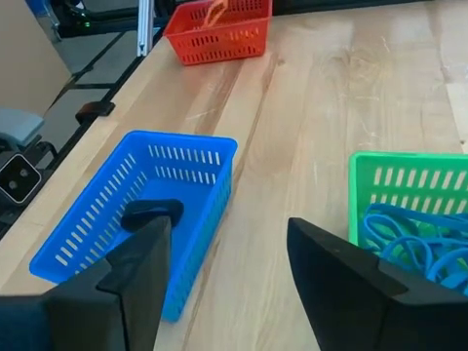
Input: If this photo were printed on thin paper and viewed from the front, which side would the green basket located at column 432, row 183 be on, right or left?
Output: right
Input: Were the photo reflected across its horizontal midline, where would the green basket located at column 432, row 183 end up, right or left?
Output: right
